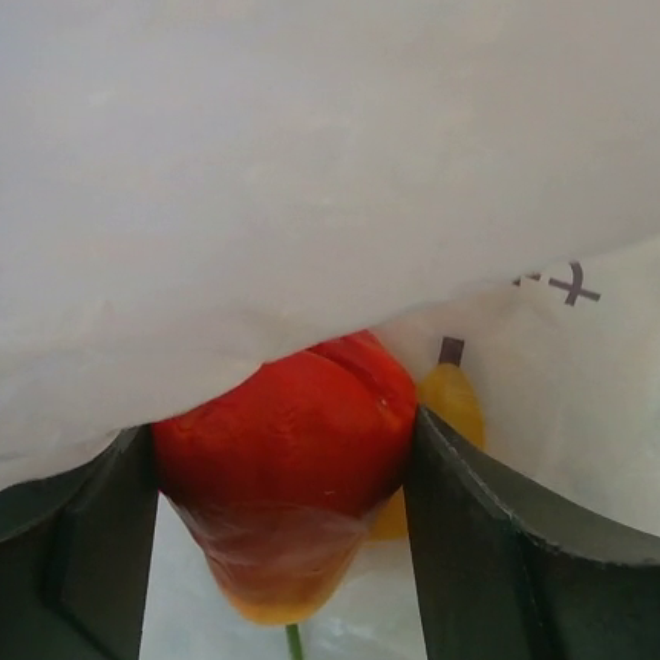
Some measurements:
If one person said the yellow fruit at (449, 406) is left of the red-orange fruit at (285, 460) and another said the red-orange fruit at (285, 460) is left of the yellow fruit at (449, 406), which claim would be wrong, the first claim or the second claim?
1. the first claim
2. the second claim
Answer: 1
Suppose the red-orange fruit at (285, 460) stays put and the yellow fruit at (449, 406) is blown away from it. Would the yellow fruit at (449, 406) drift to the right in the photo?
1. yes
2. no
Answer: 1
